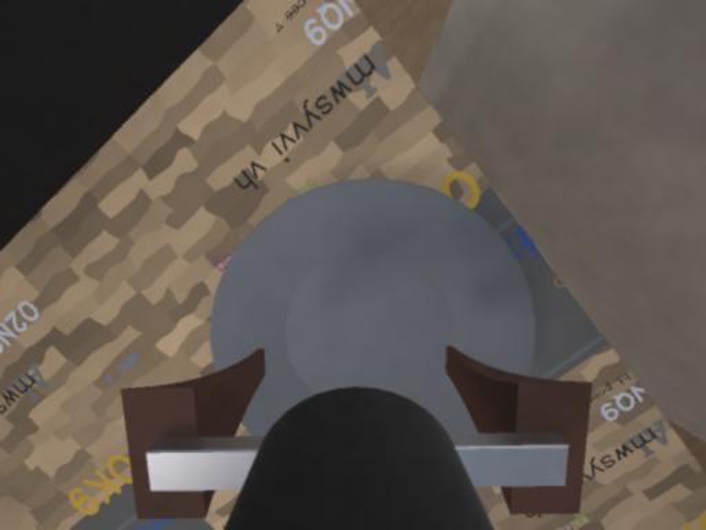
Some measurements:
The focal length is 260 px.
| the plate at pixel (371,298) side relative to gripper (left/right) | right |
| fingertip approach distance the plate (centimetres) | 4.5 |
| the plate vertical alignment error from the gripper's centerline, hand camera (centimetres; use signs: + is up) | +2.4 |
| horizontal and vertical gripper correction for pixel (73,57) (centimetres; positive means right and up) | [-22.2, +20.9] |
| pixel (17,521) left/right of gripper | left |
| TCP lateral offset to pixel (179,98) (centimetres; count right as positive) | -11.8 |
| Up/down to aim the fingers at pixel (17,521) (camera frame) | down |
